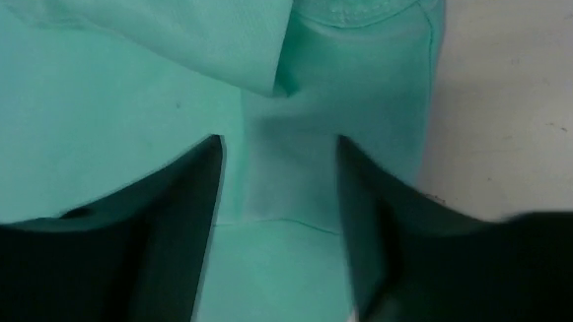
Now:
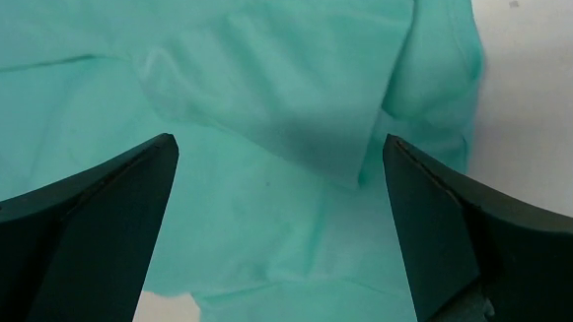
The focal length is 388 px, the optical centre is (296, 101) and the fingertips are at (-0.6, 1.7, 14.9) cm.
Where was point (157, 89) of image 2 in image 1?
out of view
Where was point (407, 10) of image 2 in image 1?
out of view
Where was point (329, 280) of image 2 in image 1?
[262, 221]
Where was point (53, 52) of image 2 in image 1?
out of view
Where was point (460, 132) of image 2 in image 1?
[422, 10]
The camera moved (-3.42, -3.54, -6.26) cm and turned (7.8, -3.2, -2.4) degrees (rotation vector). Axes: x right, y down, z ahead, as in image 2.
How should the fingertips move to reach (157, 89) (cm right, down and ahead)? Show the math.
Same point in image 1: out of view, so can't triangulate
Depth ≈ 28.0 cm
Right of the camera = (x - centre x) × depth / focal length = (157 - 296) × 28.0 / 388 = -10.0 cm
Down from the camera = (y - centre y) × depth / focal length = (89 - 101) × 28.0 / 388 = -0.9 cm
Offset = (right, down, depth) - fingertips = (-10.0, -0.9, 28.0) - (-0.6, 1.7, 14.9) = (-9.4, -2.6, 13.1) cm
If I closed now, would that point be between the fingertips? no
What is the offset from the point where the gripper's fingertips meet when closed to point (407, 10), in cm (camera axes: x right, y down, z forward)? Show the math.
Same point in image 1: out of view, so can't triangulate
Depth ≈ 21.8 cm
Right of the camera = (x - centre x) × depth / focal length = (407 - 296) × 21.8 / 388 = 6.2 cm
Down from the camera = (y - centre y) × depth / focal length = (10 - 101) × 21.8 / 388 = -5.1 cm
Offset = (right, down, depth) - fingertips = (6.2, -5.1, 21.8) - (-0.6, 1.7, 14.9) = (6.8, -6.8, 6.9) cm
If I closed now, would that point be between the fingertips? no
